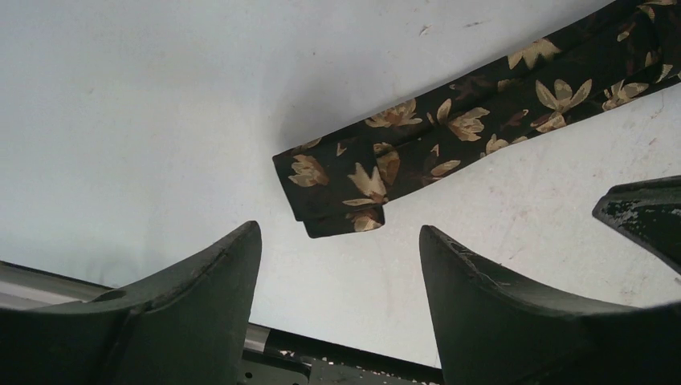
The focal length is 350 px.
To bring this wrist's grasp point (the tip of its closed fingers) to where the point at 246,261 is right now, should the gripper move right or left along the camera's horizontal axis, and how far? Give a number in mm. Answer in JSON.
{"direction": "left", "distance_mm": 34}

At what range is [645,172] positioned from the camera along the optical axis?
0.242m

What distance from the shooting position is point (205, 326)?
0.298ft

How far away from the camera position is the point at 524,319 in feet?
0.212

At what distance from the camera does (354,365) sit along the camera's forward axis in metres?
0.291

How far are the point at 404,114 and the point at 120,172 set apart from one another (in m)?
0.212

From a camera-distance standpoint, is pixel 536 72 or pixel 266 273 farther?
pixel 266 273

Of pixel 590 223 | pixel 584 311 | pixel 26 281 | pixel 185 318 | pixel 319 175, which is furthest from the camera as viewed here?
pixel 26 281

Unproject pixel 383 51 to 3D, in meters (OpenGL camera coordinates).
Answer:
(0.027, 0.094, -0.227)

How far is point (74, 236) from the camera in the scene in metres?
0.270

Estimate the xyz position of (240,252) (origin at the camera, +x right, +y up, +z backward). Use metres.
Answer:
(-0.036, -0.021, -0.121)

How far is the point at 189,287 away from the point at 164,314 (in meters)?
0.013

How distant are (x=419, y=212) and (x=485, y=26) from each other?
0.131 m

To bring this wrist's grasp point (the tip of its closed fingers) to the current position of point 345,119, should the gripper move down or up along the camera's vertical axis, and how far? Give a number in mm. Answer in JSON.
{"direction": "up", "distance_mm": 69}

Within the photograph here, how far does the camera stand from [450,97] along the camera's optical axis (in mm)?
227

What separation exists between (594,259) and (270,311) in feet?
0.841

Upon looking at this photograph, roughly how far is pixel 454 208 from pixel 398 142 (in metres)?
0.065

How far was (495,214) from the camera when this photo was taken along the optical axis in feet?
0.832

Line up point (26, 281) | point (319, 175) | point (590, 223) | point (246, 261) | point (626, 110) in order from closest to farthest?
point (246, 261) → point (319, 175) → point (626, 110) → point (590, 223) → point (26, 281)

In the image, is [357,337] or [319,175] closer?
[319,175]

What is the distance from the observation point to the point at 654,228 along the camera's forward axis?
0.138m

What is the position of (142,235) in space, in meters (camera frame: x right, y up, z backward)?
(-0.156, -0.033, -0.268)

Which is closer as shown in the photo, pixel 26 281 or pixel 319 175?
pixel 319 175

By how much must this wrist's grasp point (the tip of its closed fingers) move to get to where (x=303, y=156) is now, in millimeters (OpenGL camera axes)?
(-21, 40, -54)

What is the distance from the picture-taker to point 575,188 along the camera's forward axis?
0.246 m

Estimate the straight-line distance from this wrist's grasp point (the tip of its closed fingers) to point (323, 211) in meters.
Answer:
0.061

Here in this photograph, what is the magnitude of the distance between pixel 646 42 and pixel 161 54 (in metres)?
0.308
